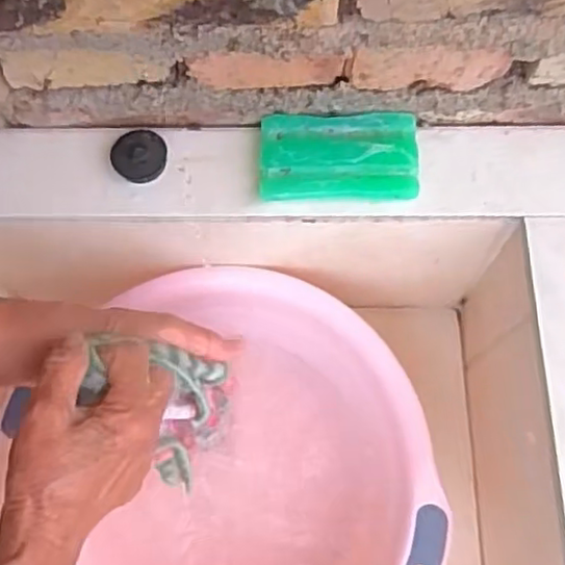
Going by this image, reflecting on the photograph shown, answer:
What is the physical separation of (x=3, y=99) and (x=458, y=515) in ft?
1.55

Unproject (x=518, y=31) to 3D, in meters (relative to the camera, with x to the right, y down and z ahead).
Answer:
(0.132, -0.141, 0.382)

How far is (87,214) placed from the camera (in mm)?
463

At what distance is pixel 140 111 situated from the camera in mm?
464

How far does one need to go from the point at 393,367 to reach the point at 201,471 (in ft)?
0.56

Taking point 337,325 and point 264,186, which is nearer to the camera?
point 264,186

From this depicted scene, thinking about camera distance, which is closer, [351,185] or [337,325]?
[351,185]

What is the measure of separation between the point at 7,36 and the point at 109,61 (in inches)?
2.34

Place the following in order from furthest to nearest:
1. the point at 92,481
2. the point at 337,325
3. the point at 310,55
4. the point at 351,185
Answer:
1. the point at 337,325
2. the point at 351,185
3. the point at 310,55
4. the point at 92,481

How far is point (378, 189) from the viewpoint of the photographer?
17.72 inches

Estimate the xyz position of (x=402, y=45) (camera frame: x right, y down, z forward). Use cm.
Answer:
(6.9, -13.8, 39.4)

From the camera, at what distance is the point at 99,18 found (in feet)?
1.22

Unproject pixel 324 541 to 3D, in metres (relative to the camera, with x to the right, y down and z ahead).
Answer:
(0.030, 0.189, 0.528)

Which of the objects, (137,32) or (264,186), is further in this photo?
(264,186)

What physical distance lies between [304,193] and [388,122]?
75 millimetres

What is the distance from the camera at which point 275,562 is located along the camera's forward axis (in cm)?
53.1

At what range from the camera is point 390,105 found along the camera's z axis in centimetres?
45.2

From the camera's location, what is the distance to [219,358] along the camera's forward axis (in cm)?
47.2

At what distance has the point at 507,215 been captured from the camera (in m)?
0.46

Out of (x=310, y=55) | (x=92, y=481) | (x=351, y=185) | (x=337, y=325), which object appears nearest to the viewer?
(x=92, y=481)

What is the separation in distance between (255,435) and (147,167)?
23.1 cm

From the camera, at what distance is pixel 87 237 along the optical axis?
493mm

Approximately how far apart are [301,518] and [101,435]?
23.0 cm
